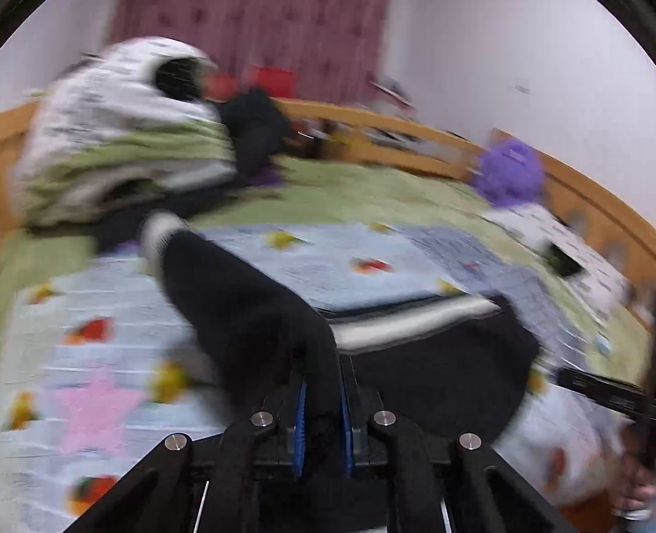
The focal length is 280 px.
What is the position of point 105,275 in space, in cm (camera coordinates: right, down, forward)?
(-39.2, 0.6, 38.0)

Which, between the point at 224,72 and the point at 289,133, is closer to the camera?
the point at 289,133

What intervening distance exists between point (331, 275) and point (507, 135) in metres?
1.426

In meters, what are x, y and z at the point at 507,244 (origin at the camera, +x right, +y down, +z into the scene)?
(0.631, -0.090, 0.841)

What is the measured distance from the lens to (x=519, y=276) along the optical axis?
586 mm

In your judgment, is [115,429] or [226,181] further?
[226,181]

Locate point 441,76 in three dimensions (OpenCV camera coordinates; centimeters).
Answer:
(85.7, -146.2, 163.9)

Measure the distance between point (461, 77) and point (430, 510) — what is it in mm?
2199

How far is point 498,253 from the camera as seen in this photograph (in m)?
0.744

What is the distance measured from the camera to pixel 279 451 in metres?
0.065

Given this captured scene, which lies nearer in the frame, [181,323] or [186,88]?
[181,323]

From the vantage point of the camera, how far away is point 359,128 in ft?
3.434

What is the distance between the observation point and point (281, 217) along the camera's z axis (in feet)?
2.159

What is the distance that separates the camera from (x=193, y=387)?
27.3 cm

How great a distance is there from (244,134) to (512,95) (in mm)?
1534

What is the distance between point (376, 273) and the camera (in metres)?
0.507

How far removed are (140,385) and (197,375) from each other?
2.92 inches

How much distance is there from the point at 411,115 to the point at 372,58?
71.0 centimetres

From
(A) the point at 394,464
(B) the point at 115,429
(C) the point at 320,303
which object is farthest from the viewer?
(C) the point at 320,303

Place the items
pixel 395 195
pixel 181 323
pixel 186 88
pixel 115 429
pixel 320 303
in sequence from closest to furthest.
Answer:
pixel 115 429 → pixel 181 323 → pixel 320 303 → pixel 186 88 → pixel 395 195

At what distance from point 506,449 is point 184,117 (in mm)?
818

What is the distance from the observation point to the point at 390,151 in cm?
115.7

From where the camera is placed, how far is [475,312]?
0.420 metres
